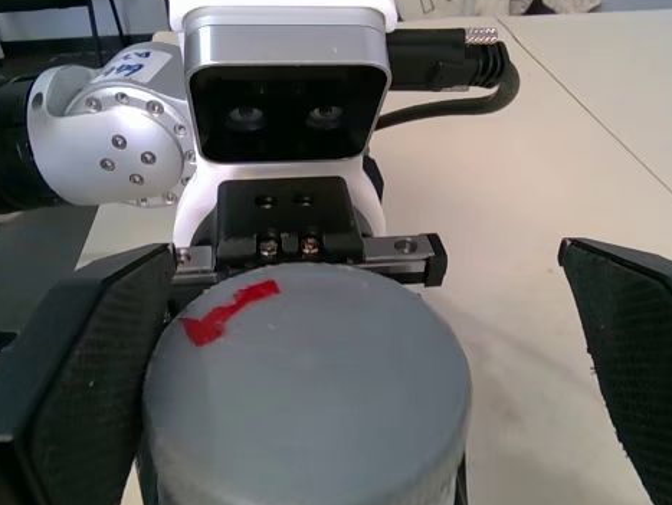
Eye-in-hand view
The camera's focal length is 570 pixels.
The lid seen at x=308, y=371 is at a depth of 78 mm.
The spot at x=163, y=502 is at a depth of 76 mm.
The spot at x=373, y=43 is at a depth of 113 mm.
The spot at x=351, y=167 is at a depth of 156 mm.
The spot at x=222, y=98 is at a depth of 118 mm.
